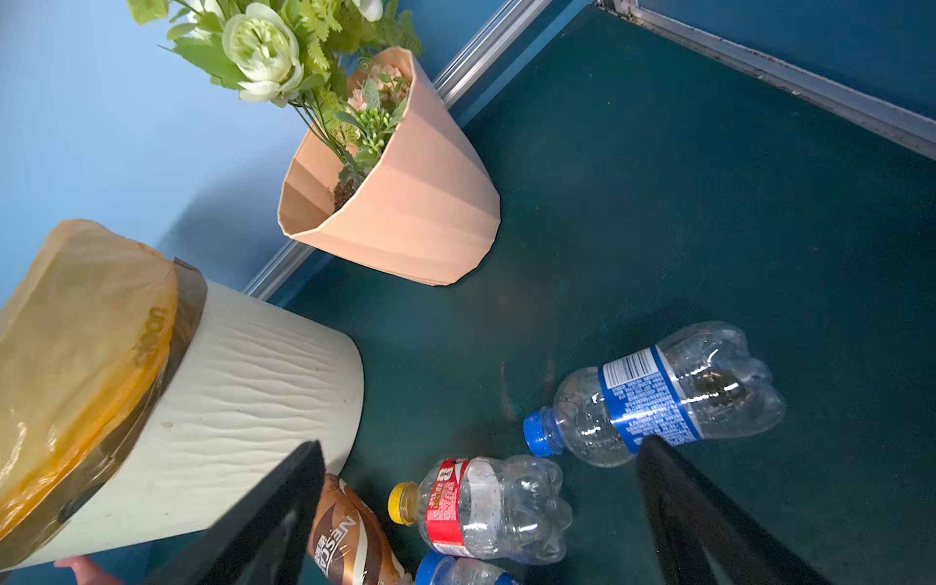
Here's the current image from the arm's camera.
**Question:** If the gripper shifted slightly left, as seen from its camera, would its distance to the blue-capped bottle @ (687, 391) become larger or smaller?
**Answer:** Larger.

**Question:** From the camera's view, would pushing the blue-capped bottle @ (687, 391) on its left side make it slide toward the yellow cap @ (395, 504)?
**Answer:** No.

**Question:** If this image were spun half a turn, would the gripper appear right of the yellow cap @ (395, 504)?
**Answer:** No.

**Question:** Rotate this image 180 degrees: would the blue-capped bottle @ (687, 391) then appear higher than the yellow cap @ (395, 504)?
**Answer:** No.

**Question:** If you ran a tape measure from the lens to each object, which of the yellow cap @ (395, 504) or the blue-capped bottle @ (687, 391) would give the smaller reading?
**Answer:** The blue-capped bottle.

